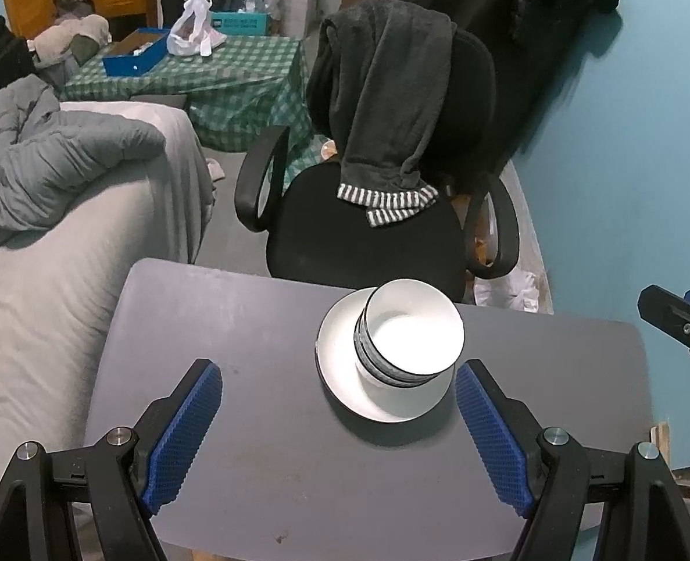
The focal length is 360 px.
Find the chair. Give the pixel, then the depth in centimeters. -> column 368, row 235, 80.7 cm
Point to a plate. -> column 339, row 340
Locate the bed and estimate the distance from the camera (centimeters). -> column 48, row 282, 62.5 cm
